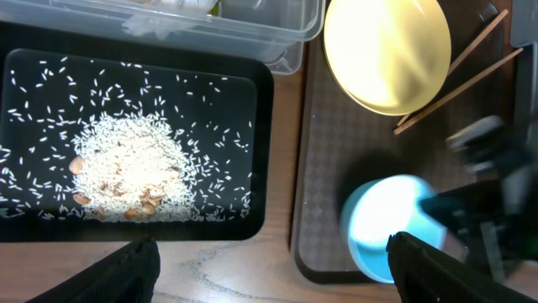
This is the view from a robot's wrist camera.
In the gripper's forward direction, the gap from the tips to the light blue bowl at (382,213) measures 7.8in.
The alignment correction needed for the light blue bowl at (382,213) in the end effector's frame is 5.4in right and 5.6in down.
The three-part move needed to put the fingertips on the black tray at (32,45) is 9.0in left, 2.0in up and 8.2in forward.
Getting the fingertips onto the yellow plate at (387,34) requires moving 6.1in right, 2.1in up and 12.8in forward.
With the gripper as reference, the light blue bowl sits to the right.
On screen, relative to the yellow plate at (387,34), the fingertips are lower.
